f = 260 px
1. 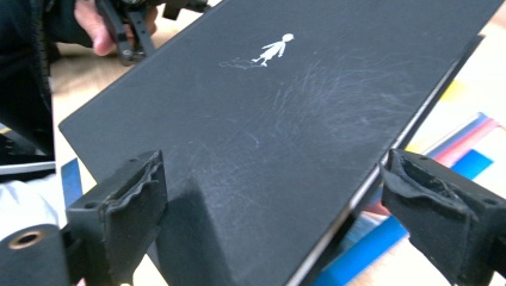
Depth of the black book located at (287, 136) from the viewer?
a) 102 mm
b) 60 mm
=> a)
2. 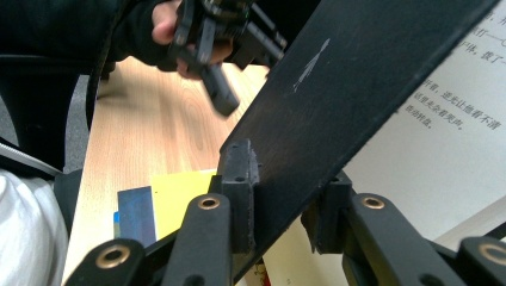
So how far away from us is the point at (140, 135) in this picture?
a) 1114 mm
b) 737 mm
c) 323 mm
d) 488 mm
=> c)
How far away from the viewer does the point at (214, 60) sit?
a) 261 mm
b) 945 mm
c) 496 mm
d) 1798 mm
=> a)
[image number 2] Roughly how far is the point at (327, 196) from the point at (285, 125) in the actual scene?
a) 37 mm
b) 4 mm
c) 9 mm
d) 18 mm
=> a)
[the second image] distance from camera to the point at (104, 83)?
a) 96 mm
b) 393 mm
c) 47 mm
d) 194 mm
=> b)
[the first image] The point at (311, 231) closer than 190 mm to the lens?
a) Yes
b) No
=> a)
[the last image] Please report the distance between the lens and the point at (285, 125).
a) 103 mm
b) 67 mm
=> a)
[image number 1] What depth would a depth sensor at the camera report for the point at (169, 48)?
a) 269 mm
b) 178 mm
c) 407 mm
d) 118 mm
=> b)
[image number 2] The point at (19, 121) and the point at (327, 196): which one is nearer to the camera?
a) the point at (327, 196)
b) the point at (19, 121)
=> a)
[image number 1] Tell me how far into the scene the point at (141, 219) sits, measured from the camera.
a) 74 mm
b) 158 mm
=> a)
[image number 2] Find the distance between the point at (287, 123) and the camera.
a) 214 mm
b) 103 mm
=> b)
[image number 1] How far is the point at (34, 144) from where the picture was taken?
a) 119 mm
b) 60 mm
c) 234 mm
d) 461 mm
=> d)
